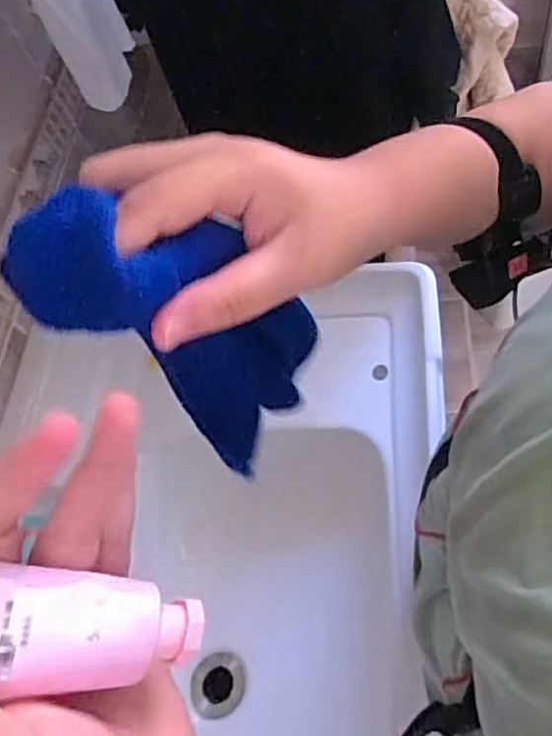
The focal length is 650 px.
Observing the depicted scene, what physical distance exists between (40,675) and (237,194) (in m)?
0.16

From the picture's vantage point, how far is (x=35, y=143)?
859mm

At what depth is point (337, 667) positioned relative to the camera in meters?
0.85

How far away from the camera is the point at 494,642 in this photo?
0.31 meters

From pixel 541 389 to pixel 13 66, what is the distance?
29.95 inches

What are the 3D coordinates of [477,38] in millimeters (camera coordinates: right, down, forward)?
(252, -415, 720)

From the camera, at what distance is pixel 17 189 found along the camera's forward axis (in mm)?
813

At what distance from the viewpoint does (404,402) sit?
818 millimetres

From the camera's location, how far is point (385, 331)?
0.80m

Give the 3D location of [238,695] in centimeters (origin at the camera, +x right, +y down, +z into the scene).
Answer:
(-2.6, 35.5, 85.6)

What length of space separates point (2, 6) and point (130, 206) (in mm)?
657

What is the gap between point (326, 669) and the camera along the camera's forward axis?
853 mm

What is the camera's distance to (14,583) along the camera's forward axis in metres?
0.24

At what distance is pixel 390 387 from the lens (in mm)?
810

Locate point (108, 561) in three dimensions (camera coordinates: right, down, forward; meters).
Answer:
(-0.054, 0.063, 0.266)
